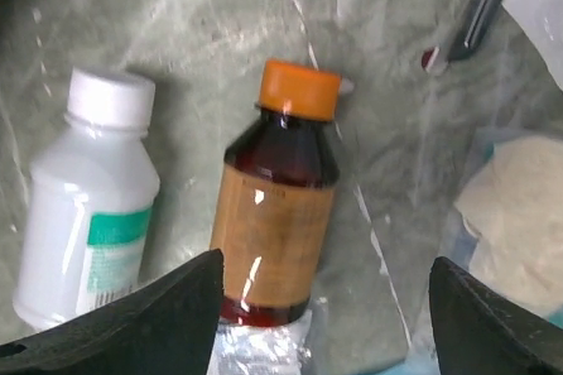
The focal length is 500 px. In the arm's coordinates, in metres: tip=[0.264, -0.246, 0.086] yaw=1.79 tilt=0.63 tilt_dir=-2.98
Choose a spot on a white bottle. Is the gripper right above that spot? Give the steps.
White bottle: at (96, 179)
Going straight down, the gripper lands at: (326, 226)
Gap right in the image ≈ -0.083 m
Gap up in the image ≈ 0.019 m
Image right, in the arm's axes = (cos(yaw), sin(yaw)) = (cos(1.79), sin(1.79)) = (-0.217, 0.976)
Image up, in the arm's axes = (-sin(yaw), cos(yaw)) = (-0.976, -0.217)
Move = gap right × image right + gap up × image up = -0.083 × (-0.217, 0.976) + 0.019 × (-0.976, -0.217) = (-0.001, -0.085) m
Target = tip + move = (0.264, -0.246) + (-0.001, -0.085) = (0.263, -0.331) m
Distance to move = √((-0.001)² + (-0.085)²) = 0.085 m
Lined up (within 0.02 m)? 0.085 ≥ 0.02, so no
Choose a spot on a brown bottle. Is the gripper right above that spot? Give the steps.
Brown bottle: at (280, 171)
Going straight down, the gripper lands at: (326, 226)
Gap right in the image ≈ -0.016 m
Gap up in the image ≈ 0.023 m
Image right, in the arm's axes = (cos(yaw), sin(yaw)) = (cos(1.79), sin(1.79)) = (-0.217, 0.976)
Image up, in the arm's axes = (-sin(yaw), cos(yaw)) = (-0.976, -0.217)
Move = gap right × image right + gap up × image up = -0.016 × (-0.217, 0.976) + 0.023 × (-0.976, -0.217) = (-0.019, -0.021) m
Target = tip + move = (0.264, -0.246) + (-0.019, -0.021) = (0.245, -0.267) m
Distance to move = √((-0.019)² + (-0.021)²) = 0.028 m
Lined up (within 0.02 m)? 0.028 ≥ 0.02, so no
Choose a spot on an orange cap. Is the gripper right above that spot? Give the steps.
Orange cap: at (301, 91)
Going straight down, the gripper lands at: (326, 226)
Gap right in the image ≈ -0.009 m
Gap up in the image ≈ 0.050 m
Image right, in the arm's axes = (cos(yaw), sin(yaw)) = (cos(1.79), sin(1.79)) = (-0.217, 0.976)
Image up, in the arm's axes = (-sin(yaw), cos(yaw)) = (-0.976, -0.217)
Move = gap right × image right + gap up × image up = -0.009 × (-0.217, 0.976) + 0.050 × (-0.976, -0.217) = (-0.047, -0.020) m
Target = tip + move = (0.264, -0.246) + (-0.047, -0.020) = (0.217, -0.266) m
Distance to move = √((-0.047)² + (-0.020)²) = 0.051 m
Lined up (within 0.02 m)? 0.051 ≥ 0.02, so no
